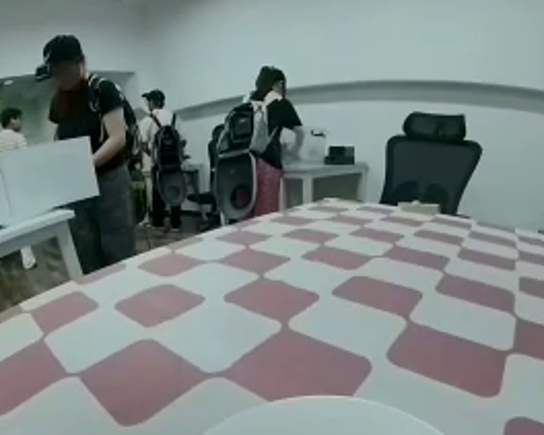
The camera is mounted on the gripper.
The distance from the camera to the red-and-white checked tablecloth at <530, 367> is 16 cm.
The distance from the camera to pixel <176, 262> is 41 cm.
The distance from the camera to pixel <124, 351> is 22 cm.
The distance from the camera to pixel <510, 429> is 11 cm.
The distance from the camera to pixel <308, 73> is 306 cm.
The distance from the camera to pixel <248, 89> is 355 cm.
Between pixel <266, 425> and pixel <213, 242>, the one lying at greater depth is pixel <213, 242>.
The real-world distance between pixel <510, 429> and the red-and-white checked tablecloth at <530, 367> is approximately 7 cm.
